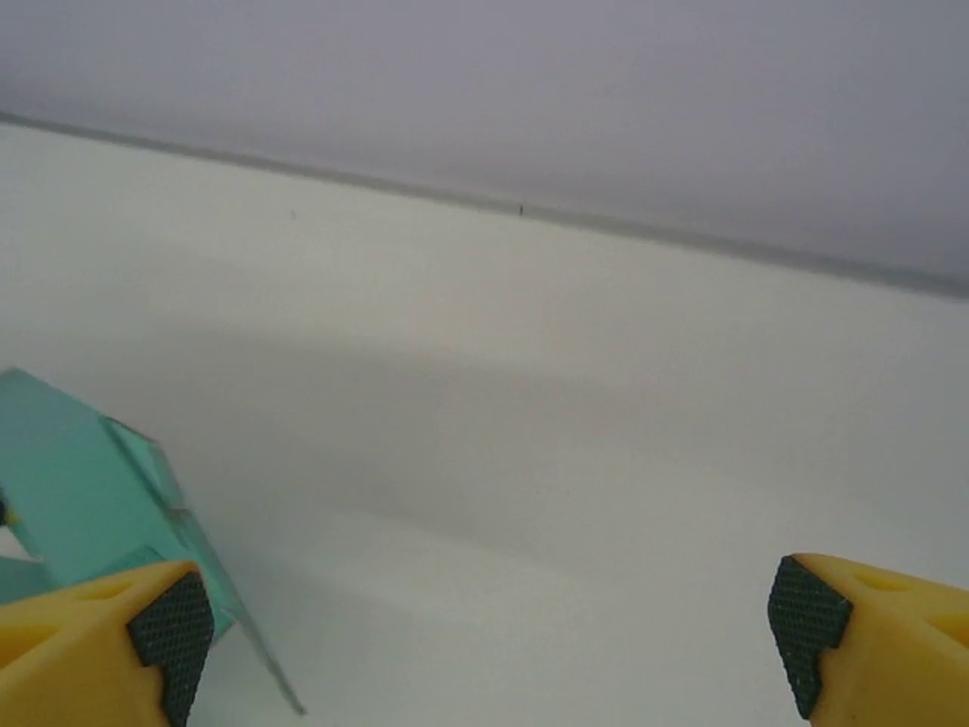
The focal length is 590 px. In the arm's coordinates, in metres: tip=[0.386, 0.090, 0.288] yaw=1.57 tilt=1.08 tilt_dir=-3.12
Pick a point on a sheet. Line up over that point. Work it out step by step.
Sheet: at (76, 502)
Going straight down, the gripper lands at: (520, 722)
Error right in the image ≈ -0.150 m
Error up in the image ≈ 0.054 m
Image right, in the arm's axes = (cos(yaw), sin(yaw)) = (cos(1.57), sin(1.57)) = (0.001, 1.000)
Image up, in the arm's axes = (-sin(yaw), cos(yaw)) = (-1.000, 0.001)
Move = error right × image right + error up × image up = -0.150 × (0.001, 1.000) + 0.054 × (-1.000, 0.001) = (-0.054, -0.150) m
New position = tip + move = (0.386, 0.090) + (-0.054, -0.150) = (0.332, -0.060) m
Distance to move = √((-0.054)² + (-0.150)²) = 0.159 m
Lined up to begin with (within 0.02 m)? 0.159 ≥ 0.02, so no
